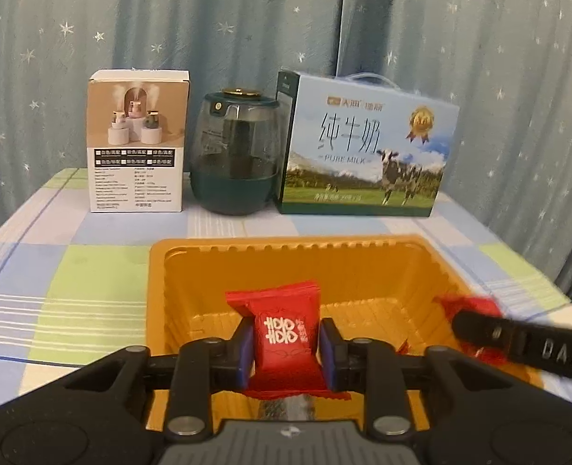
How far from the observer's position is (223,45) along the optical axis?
0.625 meters

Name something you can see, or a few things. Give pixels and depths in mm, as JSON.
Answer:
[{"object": "orange tray", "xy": [186, 271], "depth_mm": 291}]

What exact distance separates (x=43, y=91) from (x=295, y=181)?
53.5 cm

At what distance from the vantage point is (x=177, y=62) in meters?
0.582

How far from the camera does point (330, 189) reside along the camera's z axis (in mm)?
518

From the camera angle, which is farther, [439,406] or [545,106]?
[545,106]

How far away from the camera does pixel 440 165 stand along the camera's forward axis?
543 millimetres

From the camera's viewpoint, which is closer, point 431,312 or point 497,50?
point 431,312

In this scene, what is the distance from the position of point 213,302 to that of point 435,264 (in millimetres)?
218

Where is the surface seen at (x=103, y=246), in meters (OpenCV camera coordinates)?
(-0.218, 0.016, 0.379)

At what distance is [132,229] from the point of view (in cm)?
42.1

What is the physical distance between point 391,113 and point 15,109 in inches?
28.13

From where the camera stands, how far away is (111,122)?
0.393 m

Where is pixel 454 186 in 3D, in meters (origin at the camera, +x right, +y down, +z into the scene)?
(0.434, -0.120, 0.828)

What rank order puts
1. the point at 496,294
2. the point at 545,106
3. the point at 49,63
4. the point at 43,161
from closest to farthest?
the point at 496,294, the point at 49,63, the point at 43,161, the point at 545,106

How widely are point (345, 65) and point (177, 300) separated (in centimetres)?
52.2

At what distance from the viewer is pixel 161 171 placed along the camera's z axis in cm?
44.6

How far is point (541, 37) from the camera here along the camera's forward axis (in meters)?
0.670
